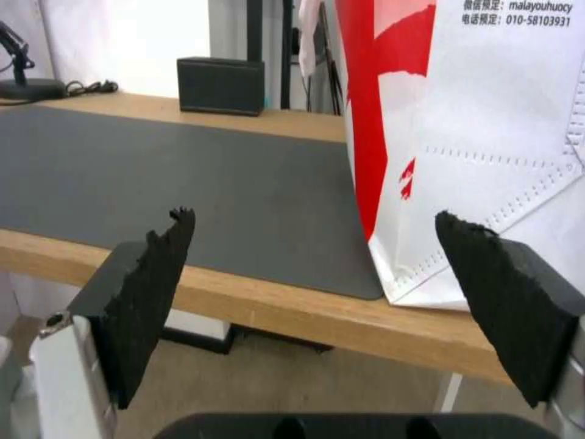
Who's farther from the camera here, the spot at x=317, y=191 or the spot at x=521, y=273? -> spot at x=317, y=191
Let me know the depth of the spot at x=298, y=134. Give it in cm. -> 65.8
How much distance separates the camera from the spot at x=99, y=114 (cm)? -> 71.2
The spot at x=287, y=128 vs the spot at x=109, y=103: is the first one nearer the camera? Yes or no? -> yes
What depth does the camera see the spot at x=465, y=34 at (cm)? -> 18.4
